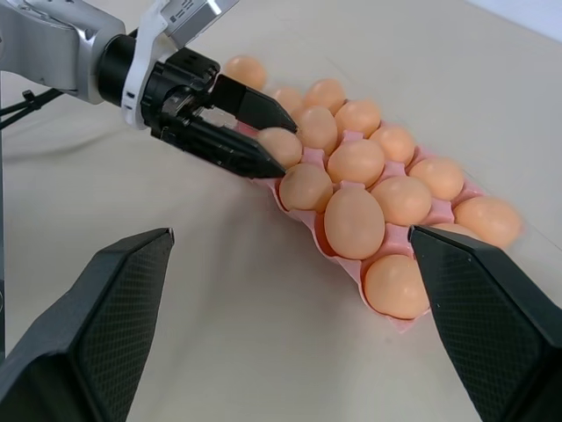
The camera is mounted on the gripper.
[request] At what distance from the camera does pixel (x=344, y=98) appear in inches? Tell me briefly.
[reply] 13.5 inches.
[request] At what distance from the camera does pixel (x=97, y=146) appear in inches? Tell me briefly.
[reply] Approximately 13.1 inches.
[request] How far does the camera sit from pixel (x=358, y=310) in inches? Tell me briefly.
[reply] 9.1 inches, roughly.
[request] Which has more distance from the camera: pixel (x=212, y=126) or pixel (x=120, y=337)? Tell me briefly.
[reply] Pixel (x=212, y=126), by depth.
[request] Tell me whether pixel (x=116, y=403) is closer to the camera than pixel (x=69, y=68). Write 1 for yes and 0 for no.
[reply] 1
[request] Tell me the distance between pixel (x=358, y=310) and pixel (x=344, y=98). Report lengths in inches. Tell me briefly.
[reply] Roughly 8.3 inches.
